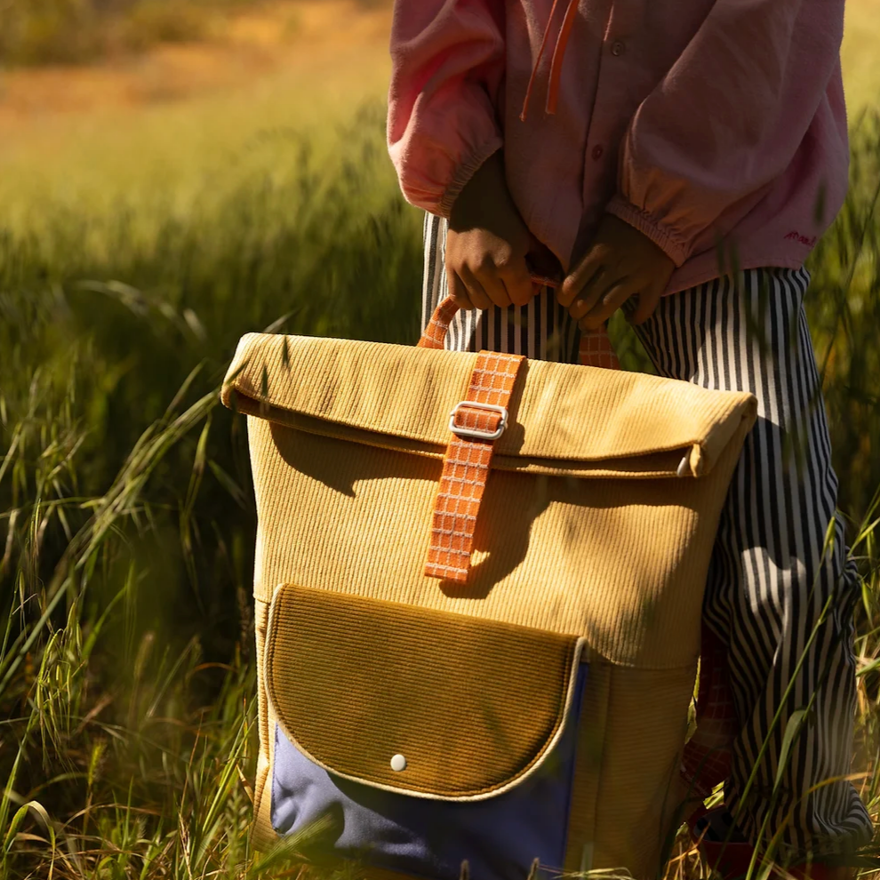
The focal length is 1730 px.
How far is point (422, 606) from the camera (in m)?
1.094
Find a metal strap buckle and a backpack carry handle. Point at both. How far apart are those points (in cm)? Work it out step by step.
Metal strap buckle: at (477, 430), depth ≈ 109.7 cm
Backpack carry handle: at (588, 339), depth ≈ 119.5 cm
Gap in the image plane ≈ 10.1 cm
Depth gap = 119.5 - 109.7 = 9.8 cm
Total distance = sqrt(gap in the image plane^2 + depth gap^2) = sqrt(10.1^2 + 9.8^2) = 14.1 cm
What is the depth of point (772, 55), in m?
1.092
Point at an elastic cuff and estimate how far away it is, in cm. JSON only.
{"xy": [649, 228], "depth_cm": 111.4}
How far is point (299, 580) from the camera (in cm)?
113.9
